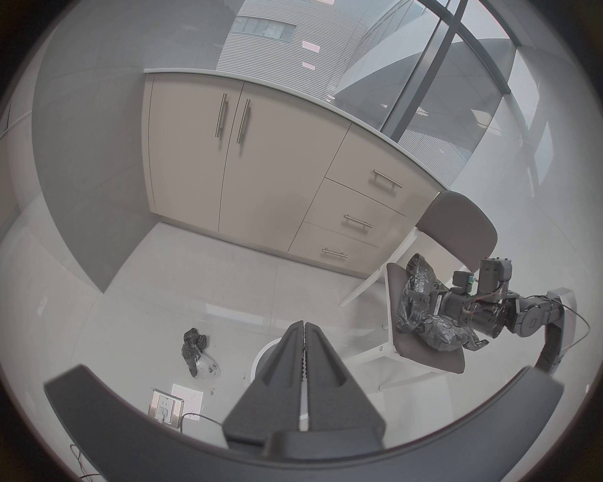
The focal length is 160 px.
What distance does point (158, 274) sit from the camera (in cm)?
59.4

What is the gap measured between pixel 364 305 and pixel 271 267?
0.63 meters

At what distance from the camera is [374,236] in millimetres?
793

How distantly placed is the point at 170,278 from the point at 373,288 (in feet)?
4.09

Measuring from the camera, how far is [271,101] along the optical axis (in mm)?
412

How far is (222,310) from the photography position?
2.063ft

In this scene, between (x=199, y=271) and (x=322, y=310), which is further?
(x=322, y=310)

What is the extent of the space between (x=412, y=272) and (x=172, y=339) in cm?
93.9

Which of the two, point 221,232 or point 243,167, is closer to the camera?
point 243,167

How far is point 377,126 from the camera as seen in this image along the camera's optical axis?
890mm

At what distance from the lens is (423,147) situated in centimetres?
87.0

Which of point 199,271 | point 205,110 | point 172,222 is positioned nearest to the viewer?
point 205,110

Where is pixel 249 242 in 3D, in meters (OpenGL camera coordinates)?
(-0.295, -0.009, -0.905)

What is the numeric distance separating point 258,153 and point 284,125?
5.35 inches

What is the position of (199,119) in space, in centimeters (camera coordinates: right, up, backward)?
(-35.6, 42.5, -42.6)

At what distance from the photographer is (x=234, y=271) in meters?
0.79

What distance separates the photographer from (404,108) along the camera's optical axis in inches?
27.68

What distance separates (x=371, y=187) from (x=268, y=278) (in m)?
0.66

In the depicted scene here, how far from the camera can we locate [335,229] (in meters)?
0.76

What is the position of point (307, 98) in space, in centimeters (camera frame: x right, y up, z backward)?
(1.8, 44.1, -40.1)

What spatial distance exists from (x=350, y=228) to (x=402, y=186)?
304 mm

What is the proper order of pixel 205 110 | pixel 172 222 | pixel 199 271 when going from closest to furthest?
pixel 205 110
pixel 199 271
pixel 172 222
